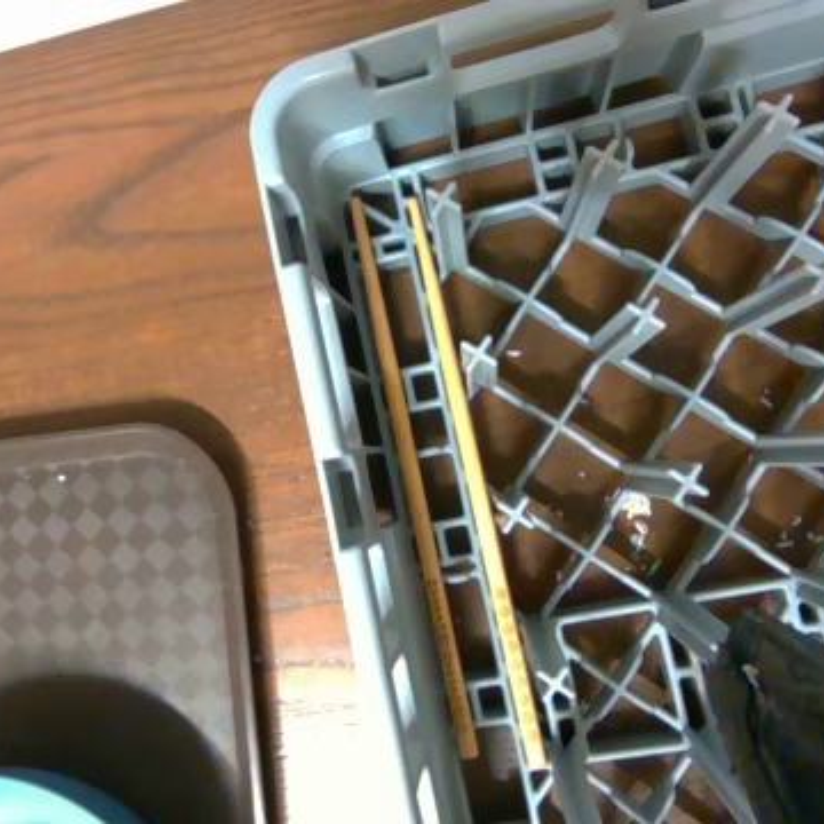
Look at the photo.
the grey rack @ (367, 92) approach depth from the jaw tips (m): 0.22
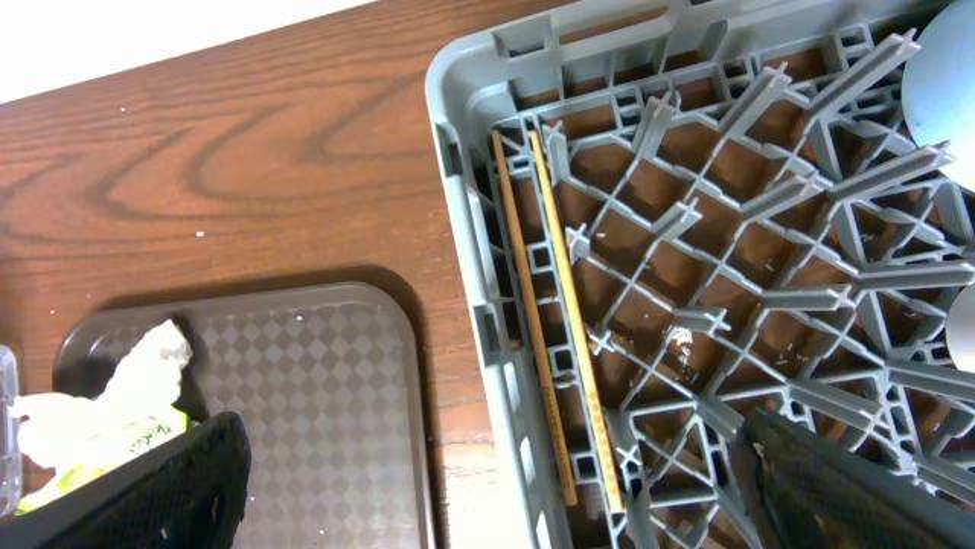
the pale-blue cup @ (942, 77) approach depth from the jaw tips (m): 0.18
